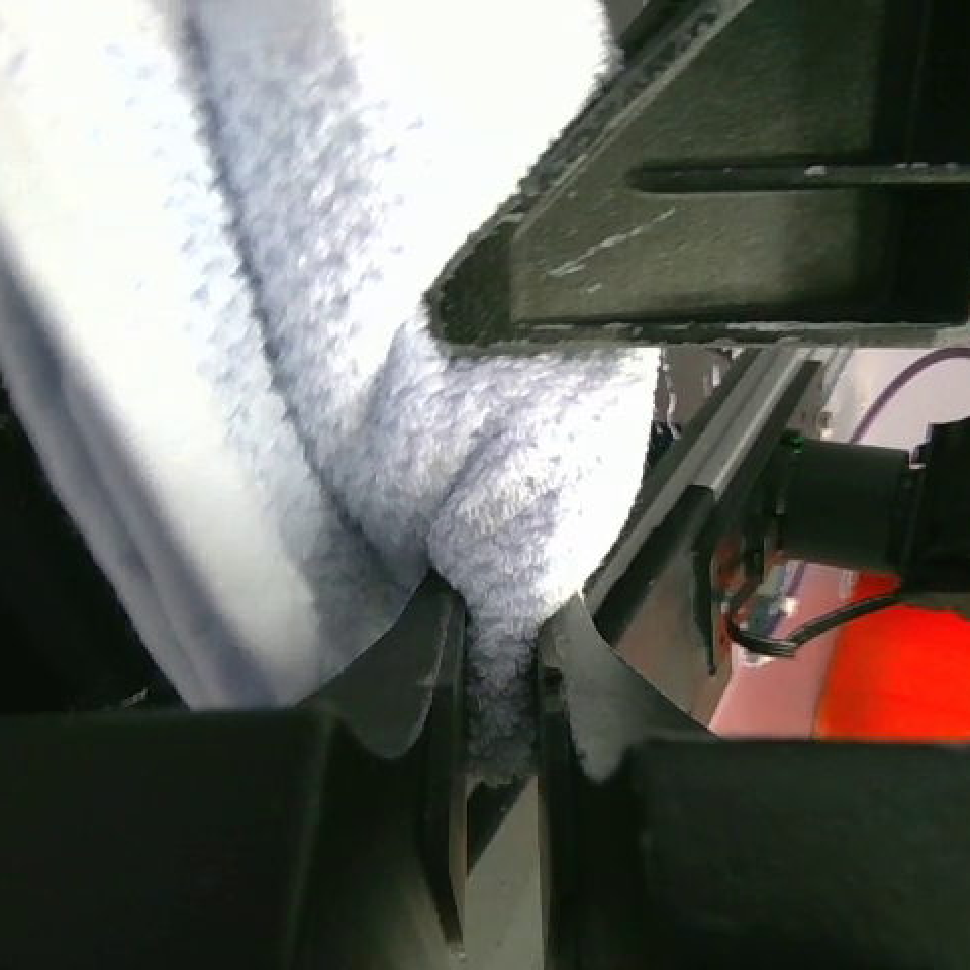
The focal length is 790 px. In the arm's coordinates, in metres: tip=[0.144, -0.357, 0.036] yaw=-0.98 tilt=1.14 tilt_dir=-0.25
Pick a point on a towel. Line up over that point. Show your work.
Towel: at (223, 192)
Going straight down, the gripper lands at: (388, 568)
Error right in the picture ≈ -0.044 m
Error up in the picture ≈ 0.067 m
Picture right, in the arm's axes = (cos(yaw), sin(yaw)) = (cos(-0.98), sin(-0.98)) = (0.557, -0.830)
Picture up, in the arm's axes = (-sin(yaw), cos(yaw)) = (0.830, 0.557)
Move = error right * picture right + error up * picture up = -0.044 * (0.557, -0.830) + 0.067 * (0.830, 0.557) = (0.031, 0.074) m
Target = tip + move = (0.144, -0.357) + (0.031, 0.074) = (0.175, -0.283) m
Length of the move = sqrt(0.031^2 + 0.074^2) = 0.080 m
Lined up already (within 0.02 m)? 0.080 >= 0.02, so no
